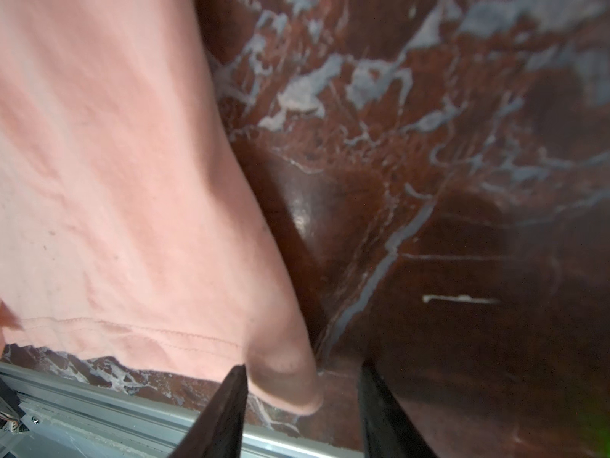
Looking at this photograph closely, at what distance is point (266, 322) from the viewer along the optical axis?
0.289 feet

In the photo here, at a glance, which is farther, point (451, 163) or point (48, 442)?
point (48, 442)

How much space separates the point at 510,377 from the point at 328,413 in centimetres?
7.1

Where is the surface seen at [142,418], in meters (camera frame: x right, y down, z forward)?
(-0.123, 0.134, 0.190)

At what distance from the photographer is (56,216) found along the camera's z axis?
0.334ft

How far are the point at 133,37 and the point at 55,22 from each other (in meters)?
0.02

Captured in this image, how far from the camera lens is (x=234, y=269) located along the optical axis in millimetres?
82

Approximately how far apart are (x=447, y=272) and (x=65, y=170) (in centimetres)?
12.4

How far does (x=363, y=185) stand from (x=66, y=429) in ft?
1.31

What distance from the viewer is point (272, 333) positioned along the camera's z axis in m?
0.09

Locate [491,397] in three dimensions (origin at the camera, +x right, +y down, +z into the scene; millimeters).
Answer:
(58, 49, 81)

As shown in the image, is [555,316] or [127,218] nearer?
[555,316]

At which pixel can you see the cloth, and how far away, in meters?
(100,199), 0.086 meters

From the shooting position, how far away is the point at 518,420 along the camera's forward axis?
0.268 ft

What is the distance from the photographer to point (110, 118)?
0.07 meters

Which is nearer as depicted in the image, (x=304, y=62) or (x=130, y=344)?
(x=304, y=62)

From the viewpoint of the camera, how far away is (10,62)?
0.07 metres

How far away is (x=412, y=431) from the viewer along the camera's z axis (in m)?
0.06
